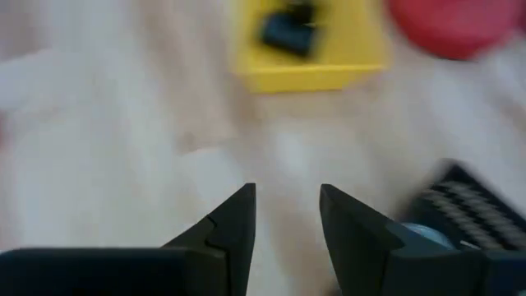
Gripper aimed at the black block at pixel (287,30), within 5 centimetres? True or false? False.
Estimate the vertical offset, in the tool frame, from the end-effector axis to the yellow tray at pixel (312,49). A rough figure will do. You'd move 6 centimetres up.
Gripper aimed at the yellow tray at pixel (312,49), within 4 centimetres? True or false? False.
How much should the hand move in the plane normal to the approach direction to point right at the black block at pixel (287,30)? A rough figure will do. Right: 1 centimetre / up: 7 centimetres.
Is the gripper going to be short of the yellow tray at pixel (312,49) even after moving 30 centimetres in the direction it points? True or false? False.
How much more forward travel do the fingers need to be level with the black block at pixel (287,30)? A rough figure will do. 18 centimetres.
